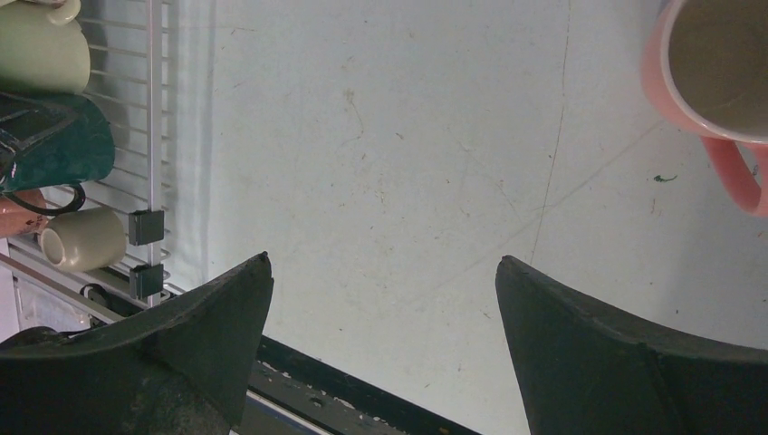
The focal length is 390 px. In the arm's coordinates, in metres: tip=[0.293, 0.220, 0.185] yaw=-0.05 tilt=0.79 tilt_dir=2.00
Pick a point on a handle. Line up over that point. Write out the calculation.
Handle: at (747, 194)
Spot straight below the gripper: (478, 197)
Error right in the image ≈ 0.141 m
Error up in the image ≈ 0.021 m
Image right, in the arm's axes = (cos(yaw), sin(yaw)) = (cos(-0.05), sin(-0.05)) = (0.999, -0.050)
Image up, in the arm's axes = (-sin(yaw), cos(yaw)) = (0.050, 0.999)
Move = error right · image right + error up · image up = 0.141 · (0.999, -0.050) + 0.021 · (0.050, 0.999) = (0.142, 0.014) m
Goal = tip + move = (0.293, 0.220) + (0.142, 0.014) = (0.435, 0.234) m
Length of the move = √(0.142² + 0.014²) = 0.143 m
Lined up before moving (within 0.02 m)? 0.143 ≥ 0.02, so no
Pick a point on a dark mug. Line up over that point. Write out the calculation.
Dark mug: at (57, 142)
Spot straight below the gripper: (478, 197)
Error right in the image ≈ -0.383 m
Error up in the image ≈ 0.039 m
Image right, in the arm's axes = (cos(yaw), sin(yaw)) = (cos(-0.05), sin(-0.05)) = (0.999, -0.050)
Image up, in the arm's axes = (-sin(yaw), cos(yaw)) = (0.050, 0.999)
Move = error right · image right + error up · image up = -0.383 · (0.999, -0.050) + 0.039 · (0.050, 0.999) = (-0.381, 0.058) m
Goal = tip + move = (0.293, 0.220) + (-0.381, 0.058) = (-0.088, 0.278) m
Length of the move = √((-0.381)² + 0.058²) = 0.385 m
Lined up before moving (within 0.02 m)? 0.385 ≥ 0.02, so no
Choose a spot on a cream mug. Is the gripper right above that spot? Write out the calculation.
Cream mug: at (83, 244)
Spot straight below the gripper: (478, 197)
Error right in the image ≈ -0.370 m
Error up in the image ≈ -0.061 m
Image right, in the arm's axes = (cos(yaw), sin(yaw)) = (cos(-0.05), sin(-0.05)) = (0.999, -0.050)
Image up, in the arm's axes = (-sin(yaw), cos(yaw)) = (0.050, 0.999)
Move = error right · image right + error up · image up = -0.370 · (0.999, -0.050) + (-0.061) · (0.050, 0.999) = (-0.373, -0.042) m
Goal = tip + move = (0.293, 0.220) + (-0.373, -0.042) = (-0.080, 0.178) m
Length of the move = √((-0.373)² + (-0.042)²) = 0.375 m
Lined up (within 0.02 m)? 0.375 ≥ 0.02, so no
